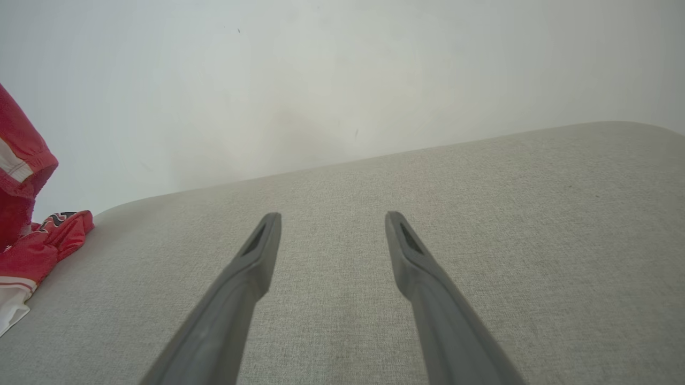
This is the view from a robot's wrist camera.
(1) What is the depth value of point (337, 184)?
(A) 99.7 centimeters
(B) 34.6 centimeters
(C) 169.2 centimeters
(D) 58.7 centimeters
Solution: B
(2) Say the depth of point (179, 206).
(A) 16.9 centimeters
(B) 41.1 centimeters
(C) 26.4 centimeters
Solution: B
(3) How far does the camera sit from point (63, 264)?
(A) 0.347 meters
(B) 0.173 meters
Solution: A
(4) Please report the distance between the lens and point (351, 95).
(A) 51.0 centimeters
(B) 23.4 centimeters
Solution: A
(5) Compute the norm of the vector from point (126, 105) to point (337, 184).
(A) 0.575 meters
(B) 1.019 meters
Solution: A
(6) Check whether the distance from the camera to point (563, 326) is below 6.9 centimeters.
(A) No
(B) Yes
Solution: A
